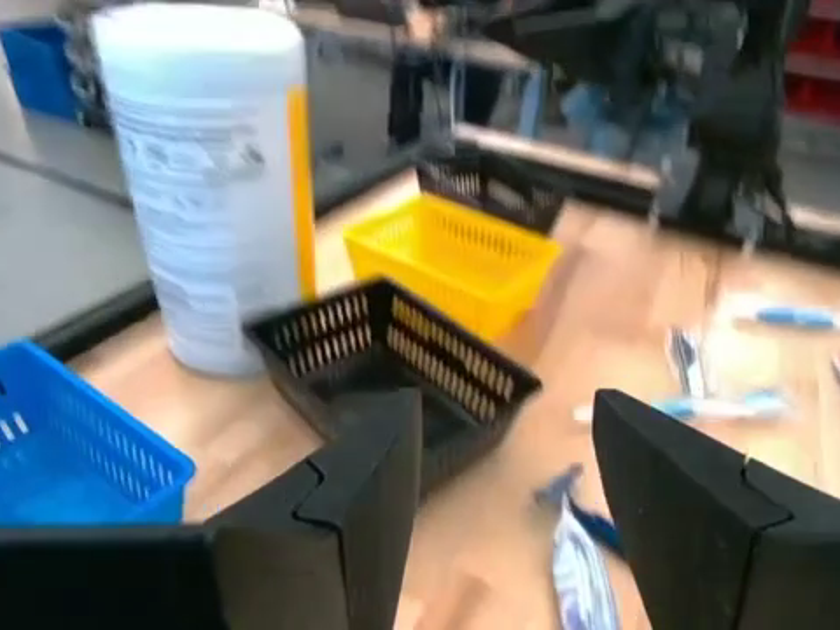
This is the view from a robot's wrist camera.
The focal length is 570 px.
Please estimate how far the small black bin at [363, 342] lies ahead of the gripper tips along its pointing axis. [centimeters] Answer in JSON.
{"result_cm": 28.2}
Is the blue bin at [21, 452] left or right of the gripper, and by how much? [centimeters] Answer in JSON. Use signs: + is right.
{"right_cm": -24.6}
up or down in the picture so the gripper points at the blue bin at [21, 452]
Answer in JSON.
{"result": "down"}
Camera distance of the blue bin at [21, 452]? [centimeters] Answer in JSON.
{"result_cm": 30.2}
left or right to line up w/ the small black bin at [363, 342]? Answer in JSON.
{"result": "left"}
